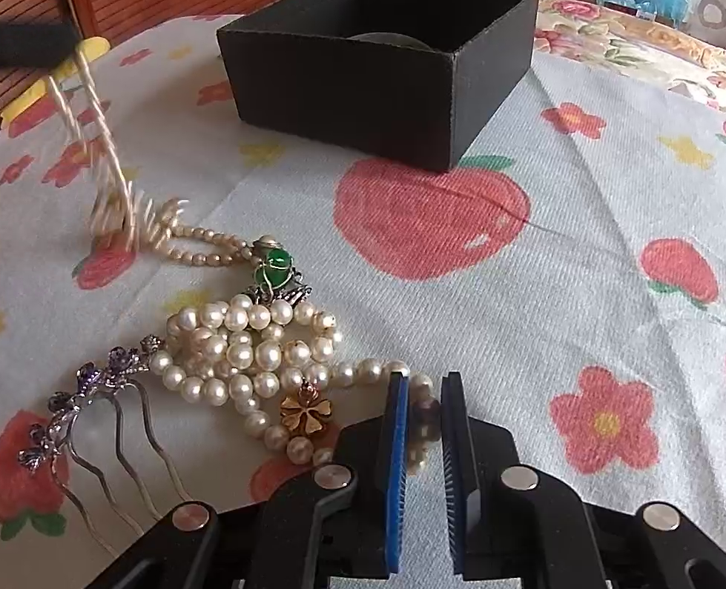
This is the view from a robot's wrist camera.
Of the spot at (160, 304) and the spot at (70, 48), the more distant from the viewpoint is the spot at (160, 304).
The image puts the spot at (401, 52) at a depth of fifteen centimetres.
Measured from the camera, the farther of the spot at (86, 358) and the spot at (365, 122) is the spot at (365, 122).
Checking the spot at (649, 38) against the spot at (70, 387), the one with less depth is the spot at (70, 387).
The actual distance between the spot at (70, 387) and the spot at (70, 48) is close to twelve centimetres.
